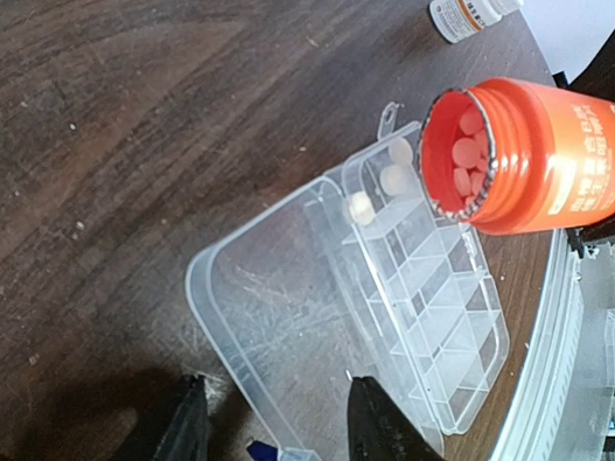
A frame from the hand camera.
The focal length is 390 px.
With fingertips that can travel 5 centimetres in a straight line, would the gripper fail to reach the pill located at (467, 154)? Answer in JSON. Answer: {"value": true}
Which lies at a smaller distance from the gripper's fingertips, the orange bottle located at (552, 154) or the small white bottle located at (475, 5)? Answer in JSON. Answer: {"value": "orange bottle"}
